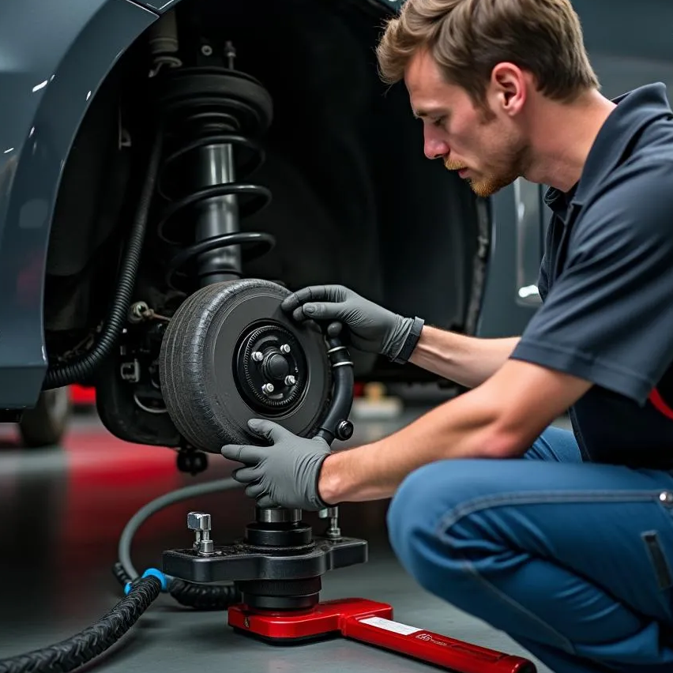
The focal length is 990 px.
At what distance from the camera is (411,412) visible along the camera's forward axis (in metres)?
7.14

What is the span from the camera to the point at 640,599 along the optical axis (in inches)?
43.4

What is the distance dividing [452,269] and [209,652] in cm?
92

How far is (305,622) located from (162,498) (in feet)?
2.11

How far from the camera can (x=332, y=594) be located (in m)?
1.89

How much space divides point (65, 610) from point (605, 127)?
1.23 m

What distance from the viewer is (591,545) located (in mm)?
1088

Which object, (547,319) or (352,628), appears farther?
(352,628)

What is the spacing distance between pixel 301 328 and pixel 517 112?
0.53 meters

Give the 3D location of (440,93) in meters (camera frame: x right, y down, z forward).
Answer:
(0.14, -0.33, 1.35)

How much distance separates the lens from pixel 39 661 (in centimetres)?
134

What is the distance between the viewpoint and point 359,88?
6.49 ft

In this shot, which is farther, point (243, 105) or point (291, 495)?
point (243, 105)

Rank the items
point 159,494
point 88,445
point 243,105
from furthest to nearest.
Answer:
point 88,445 > point 159,494 > point 243,105

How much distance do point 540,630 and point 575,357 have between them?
1.03ft

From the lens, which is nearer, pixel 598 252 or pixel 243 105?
pixel 598 252

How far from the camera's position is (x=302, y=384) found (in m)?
1.62

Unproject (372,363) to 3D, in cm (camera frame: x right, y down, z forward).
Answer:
(9, 7, 242)

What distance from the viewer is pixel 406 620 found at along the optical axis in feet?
5.62

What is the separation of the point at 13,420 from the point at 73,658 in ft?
1.29

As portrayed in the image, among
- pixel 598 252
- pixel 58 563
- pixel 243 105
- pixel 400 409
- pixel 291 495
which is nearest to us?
pixel 598 252

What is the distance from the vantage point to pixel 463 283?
6.66 feet

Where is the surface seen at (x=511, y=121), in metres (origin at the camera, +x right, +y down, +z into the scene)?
(0.23, -0.28, 1.31)
